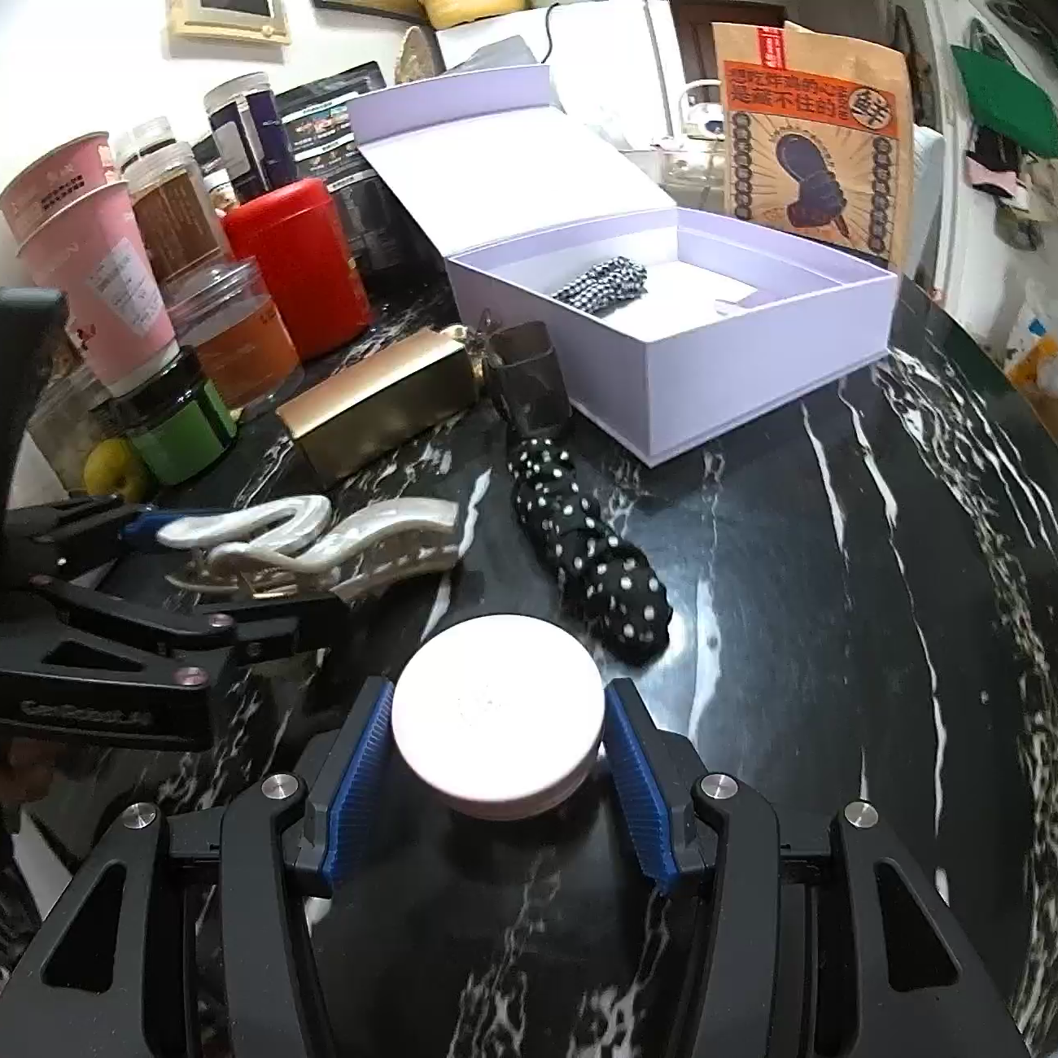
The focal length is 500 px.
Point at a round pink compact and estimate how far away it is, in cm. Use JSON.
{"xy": [498, 744], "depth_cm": 10.2}
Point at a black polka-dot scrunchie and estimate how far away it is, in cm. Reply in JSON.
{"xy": [588, 558], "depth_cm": 15.8}
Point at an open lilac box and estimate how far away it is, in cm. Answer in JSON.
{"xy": [747, 366], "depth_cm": 19.6}
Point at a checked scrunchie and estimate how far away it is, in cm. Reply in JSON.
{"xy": [605, 281], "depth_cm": 31.0}
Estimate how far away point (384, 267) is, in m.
0.44
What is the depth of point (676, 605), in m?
0.16
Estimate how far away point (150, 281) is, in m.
0.23
